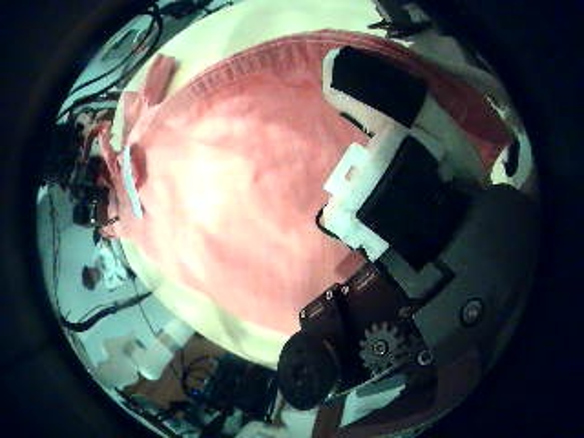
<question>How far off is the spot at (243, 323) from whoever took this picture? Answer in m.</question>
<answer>0.171</answer>
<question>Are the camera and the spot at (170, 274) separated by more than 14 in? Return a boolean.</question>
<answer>false</answer>
